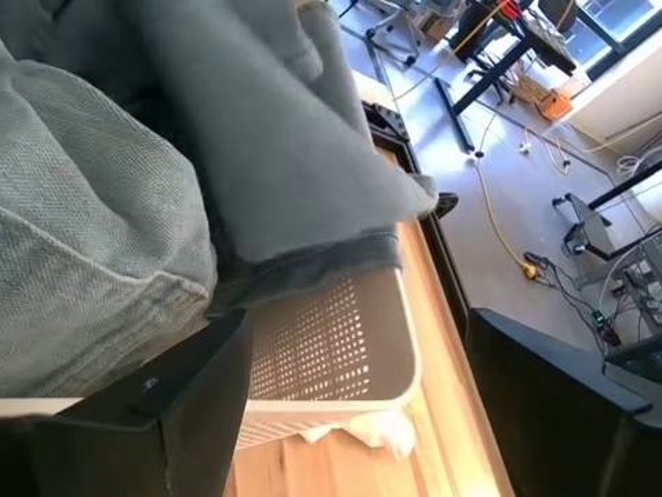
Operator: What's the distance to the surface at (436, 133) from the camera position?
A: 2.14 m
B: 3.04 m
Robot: B: 3.04 m
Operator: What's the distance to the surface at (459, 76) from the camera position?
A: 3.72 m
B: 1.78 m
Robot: A: 3.72 m
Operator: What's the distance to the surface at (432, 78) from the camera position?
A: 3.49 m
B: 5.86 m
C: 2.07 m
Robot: A: 3.49 m
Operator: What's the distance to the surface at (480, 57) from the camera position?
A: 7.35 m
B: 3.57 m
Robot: B: 3.57 m
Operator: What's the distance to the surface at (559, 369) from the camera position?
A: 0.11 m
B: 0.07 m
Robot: B: 0.07 m
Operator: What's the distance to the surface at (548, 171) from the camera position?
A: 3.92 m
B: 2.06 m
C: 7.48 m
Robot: A: 3.92 m
